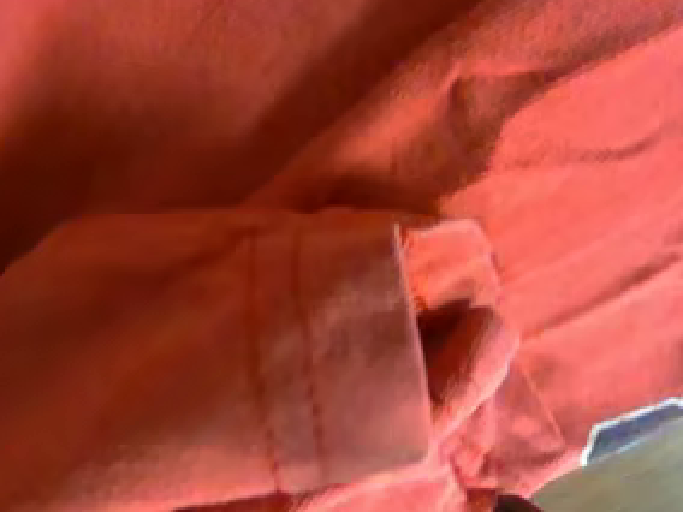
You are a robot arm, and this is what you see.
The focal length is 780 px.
Prompt: Which is further off, the spot at column 556, row 438 or the spot at column 426, row 169?
Response: The spot at column 556, row 438.

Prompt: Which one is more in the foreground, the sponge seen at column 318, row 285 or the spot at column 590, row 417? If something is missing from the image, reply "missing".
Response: missing

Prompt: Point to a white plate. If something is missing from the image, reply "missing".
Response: missing

